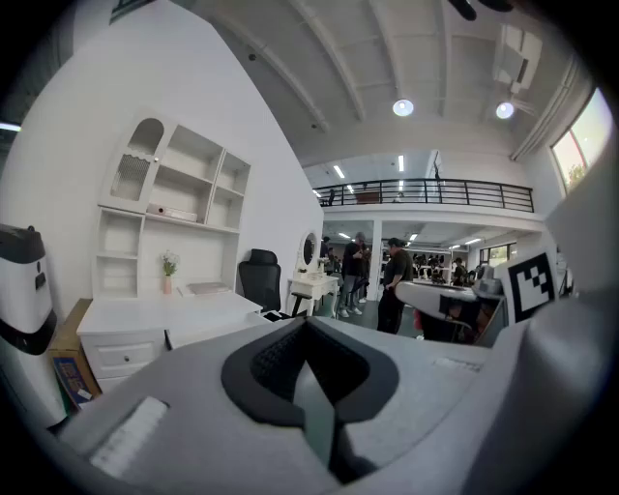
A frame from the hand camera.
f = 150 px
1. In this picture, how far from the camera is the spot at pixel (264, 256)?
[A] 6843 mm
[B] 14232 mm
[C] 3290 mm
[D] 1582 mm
D
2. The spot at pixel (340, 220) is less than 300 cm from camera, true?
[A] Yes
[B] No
B
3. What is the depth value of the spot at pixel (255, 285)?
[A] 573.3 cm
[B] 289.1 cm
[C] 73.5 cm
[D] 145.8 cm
D
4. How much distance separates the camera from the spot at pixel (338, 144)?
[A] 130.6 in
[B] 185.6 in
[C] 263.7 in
B
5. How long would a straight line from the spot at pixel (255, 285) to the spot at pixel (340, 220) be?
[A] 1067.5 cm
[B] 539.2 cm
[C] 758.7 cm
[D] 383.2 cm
D
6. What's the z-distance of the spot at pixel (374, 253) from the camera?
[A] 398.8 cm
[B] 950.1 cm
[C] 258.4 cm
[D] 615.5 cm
A
